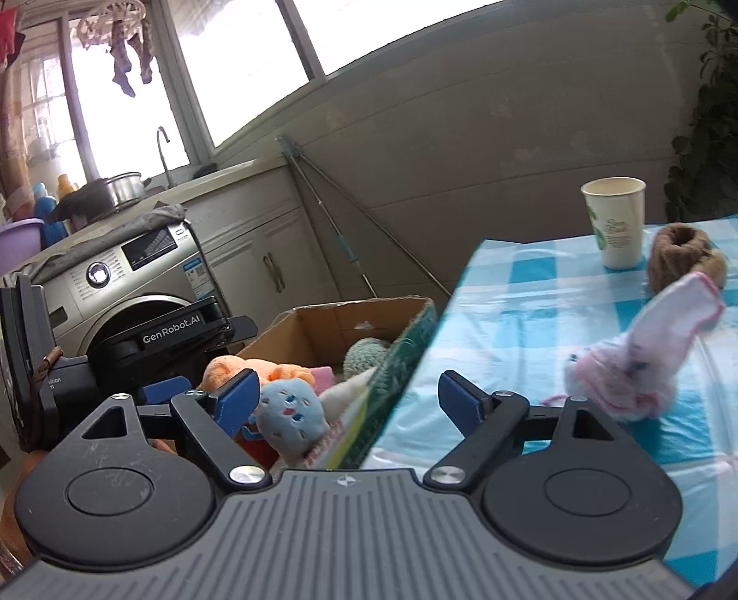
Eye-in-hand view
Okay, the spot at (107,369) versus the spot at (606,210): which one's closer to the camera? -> the spot at (107,369)
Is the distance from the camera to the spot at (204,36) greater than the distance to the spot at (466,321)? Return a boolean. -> true
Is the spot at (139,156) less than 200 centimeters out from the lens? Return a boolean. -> true
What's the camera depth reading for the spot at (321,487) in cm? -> ~5.4 centimeters
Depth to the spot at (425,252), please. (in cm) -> ~113.0 centimeters
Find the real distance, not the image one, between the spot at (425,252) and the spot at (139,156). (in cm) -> ~136.0 centimeters
